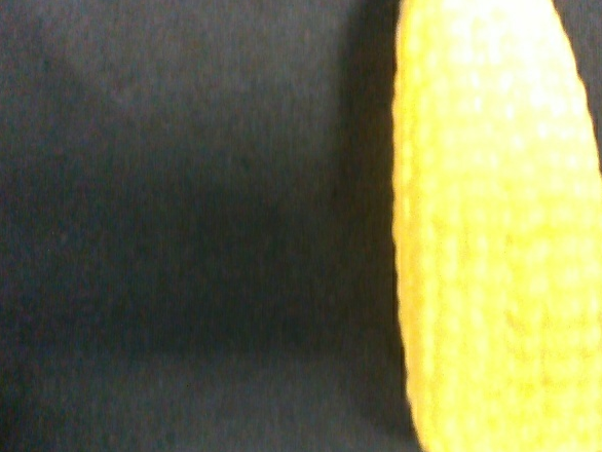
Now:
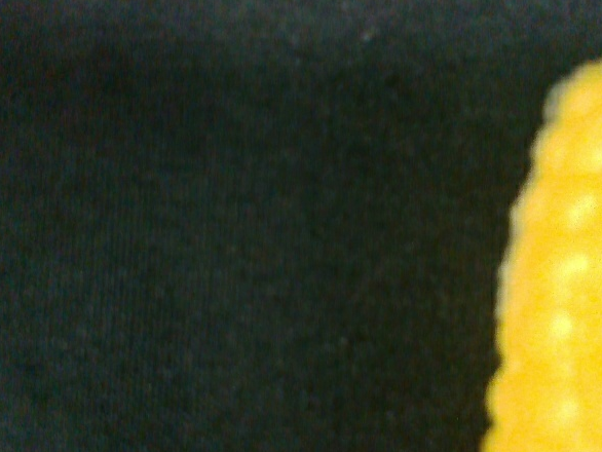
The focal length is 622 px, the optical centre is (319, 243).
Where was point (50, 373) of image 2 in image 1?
[203, 120]
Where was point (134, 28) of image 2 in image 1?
out of view
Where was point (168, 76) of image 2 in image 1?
out of view
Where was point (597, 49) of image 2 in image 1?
out of view
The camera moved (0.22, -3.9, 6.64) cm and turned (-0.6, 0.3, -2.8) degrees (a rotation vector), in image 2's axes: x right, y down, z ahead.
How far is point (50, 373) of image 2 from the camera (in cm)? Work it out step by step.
In image 1: (203, 120)
Lens distortion: small
Without the rotation = (203, 120) rotated by (0.6, -0.3, 2.8) degrees = (206, 107)
Shift in y = 107 - 373 = -266 px
Pixels from centre = 107 - 243 = -136 px
Depth = (focal length * move down - pixels from centre * move ahead) / shift = (622 * (-3.9) - (-136) * 6.64) / (-266) = (-2425.8 - (-903.04)) / (-266) = -1522.76 / (-266) = 5.7 cm
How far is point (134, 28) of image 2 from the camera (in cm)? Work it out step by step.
In image 1: out of view, so can't triangulate
Estimated depth ≈ 5.8 cm
